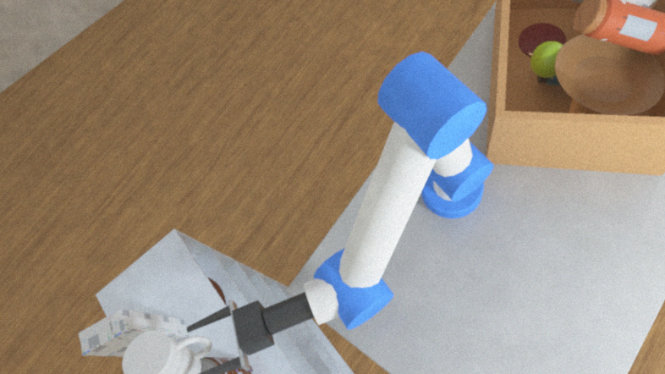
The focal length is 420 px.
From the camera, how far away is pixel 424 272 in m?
0.769

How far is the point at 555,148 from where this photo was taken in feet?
2.360

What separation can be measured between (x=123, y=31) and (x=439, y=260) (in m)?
2.459

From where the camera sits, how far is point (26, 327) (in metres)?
1.890

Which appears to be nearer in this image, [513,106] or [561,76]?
[561,76]

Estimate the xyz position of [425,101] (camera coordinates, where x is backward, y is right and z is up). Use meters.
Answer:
(-0.463, 0.103, 0.094)

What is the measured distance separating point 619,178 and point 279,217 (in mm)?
1301

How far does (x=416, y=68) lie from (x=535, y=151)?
0.381 metres

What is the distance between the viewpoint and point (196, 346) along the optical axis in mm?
854

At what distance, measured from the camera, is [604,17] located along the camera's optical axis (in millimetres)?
648

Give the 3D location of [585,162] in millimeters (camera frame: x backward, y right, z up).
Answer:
(-742, 453, 45)

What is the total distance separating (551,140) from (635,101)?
152 millimetres

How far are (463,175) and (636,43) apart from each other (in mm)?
365

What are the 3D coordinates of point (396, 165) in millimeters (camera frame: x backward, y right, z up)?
(-518, 79, 27)

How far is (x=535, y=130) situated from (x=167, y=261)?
0.783 m

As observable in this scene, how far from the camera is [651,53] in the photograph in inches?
27.40

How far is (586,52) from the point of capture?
74.1 cm

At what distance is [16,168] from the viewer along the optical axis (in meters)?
2.270

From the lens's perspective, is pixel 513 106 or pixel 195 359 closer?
pixel 195 359

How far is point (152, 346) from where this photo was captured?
613 millimetres
